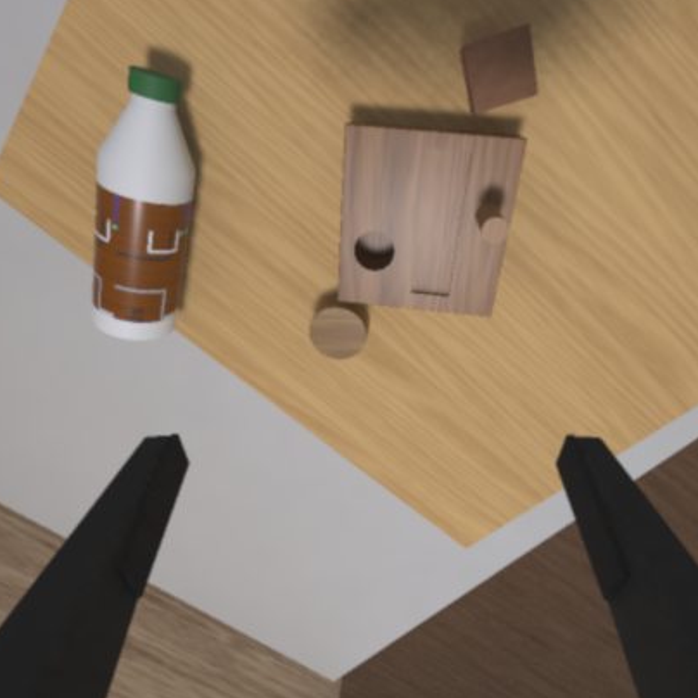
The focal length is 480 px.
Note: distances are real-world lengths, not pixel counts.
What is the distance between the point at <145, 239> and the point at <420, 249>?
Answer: 18 cm
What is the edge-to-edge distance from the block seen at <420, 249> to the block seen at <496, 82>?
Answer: 1 cm
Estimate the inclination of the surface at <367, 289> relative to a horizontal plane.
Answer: 0 deg
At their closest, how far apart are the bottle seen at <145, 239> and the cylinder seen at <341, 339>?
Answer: 10 cm
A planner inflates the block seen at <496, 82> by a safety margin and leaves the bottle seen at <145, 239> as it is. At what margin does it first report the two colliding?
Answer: 17 cm
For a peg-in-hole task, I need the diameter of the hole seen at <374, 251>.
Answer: 3 cm
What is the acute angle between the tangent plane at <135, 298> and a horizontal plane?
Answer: 24 deg
